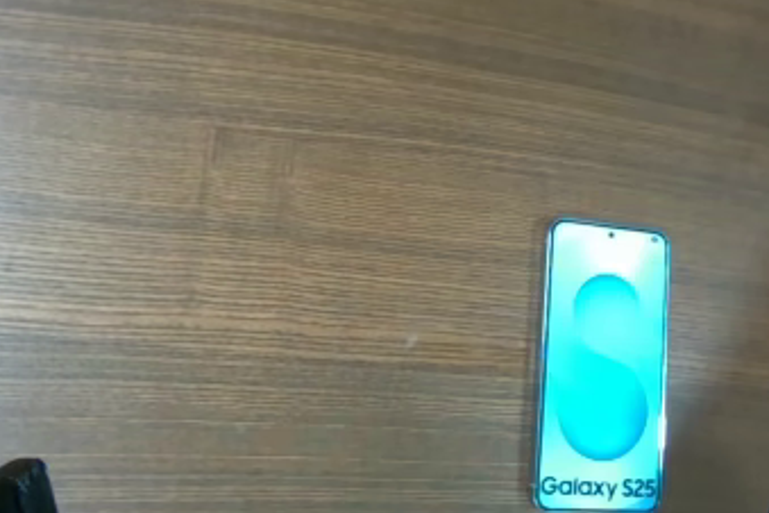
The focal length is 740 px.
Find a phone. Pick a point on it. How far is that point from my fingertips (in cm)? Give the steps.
Where the fingertips would meet: at (411, 498), depth ≈ 9.5 cm
Phone: at (606, 273), depth ≈ 38.3 cm
Ahead = object depth − fingertip depth = 38.3 − 9.5 = 28.8 cm
Right of the fingertips ≈ 9.8 cm
Down from the fingertips ≈ -1.5 cm
Distance = √(ahead² + right² + down²) = √(28.8² + 9.8² + (-1.5)²) = 30.5 cm
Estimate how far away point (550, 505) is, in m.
0.360
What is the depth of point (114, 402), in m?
0.317
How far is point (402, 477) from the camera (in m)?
0.348
